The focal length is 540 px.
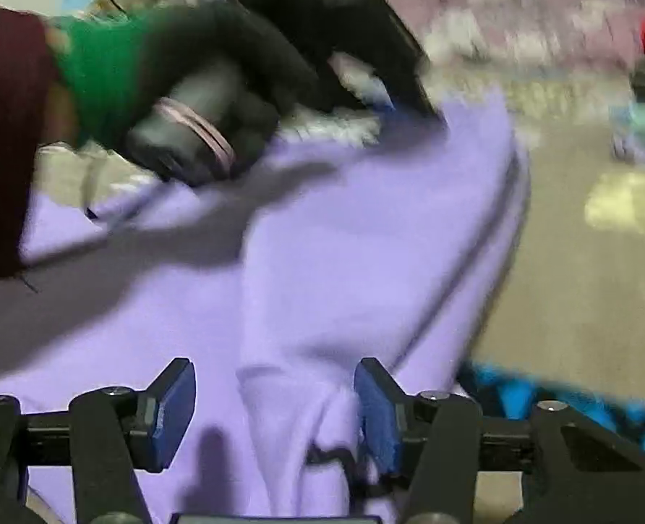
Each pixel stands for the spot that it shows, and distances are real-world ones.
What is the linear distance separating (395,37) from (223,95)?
0.404ft

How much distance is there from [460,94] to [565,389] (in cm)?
77.9

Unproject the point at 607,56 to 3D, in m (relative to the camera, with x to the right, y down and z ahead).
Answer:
(0.751, -0.518, 1.185)

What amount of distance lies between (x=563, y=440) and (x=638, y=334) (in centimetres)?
17.1

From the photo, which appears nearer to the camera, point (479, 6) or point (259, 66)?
point (259, 66)

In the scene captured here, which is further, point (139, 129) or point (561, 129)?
point (561, 129)

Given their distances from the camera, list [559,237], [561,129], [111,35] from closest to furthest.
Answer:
[111,35], [559,237], [561,129]

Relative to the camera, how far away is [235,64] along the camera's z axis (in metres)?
0.26

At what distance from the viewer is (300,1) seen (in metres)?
0.28

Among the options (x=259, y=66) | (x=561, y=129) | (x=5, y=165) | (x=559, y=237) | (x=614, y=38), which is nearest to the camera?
(x=5, y=165)

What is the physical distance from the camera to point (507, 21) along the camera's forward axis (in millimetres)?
1369

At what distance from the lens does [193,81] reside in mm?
249

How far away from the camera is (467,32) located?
1388 mm

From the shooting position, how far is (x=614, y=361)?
0.655ft

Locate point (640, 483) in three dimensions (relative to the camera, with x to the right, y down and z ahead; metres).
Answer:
(0.045, 0.031, 0.061)

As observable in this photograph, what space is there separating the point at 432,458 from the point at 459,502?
0.042ft

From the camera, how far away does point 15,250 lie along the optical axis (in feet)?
0.72

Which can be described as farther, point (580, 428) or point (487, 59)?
point (487, 59)

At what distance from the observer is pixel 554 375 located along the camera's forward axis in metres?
0.20

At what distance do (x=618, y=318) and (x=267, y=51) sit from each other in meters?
0.22

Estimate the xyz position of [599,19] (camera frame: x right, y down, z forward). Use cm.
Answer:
(77.9, -65.1, 123.6)

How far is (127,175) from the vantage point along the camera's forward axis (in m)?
0.52

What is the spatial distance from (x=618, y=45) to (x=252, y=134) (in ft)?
4.31
